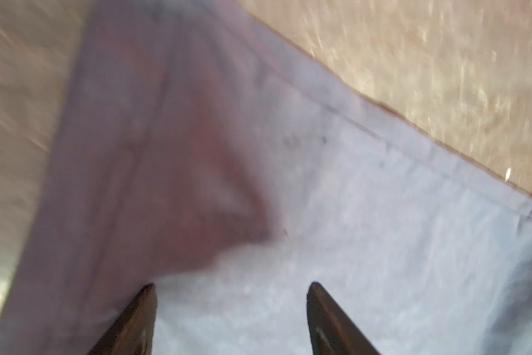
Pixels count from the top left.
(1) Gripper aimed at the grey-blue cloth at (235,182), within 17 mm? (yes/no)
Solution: no
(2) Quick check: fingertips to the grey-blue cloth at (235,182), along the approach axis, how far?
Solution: 30 mm
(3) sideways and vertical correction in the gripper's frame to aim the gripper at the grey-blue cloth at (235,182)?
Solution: 3 mm right and 31 mm up
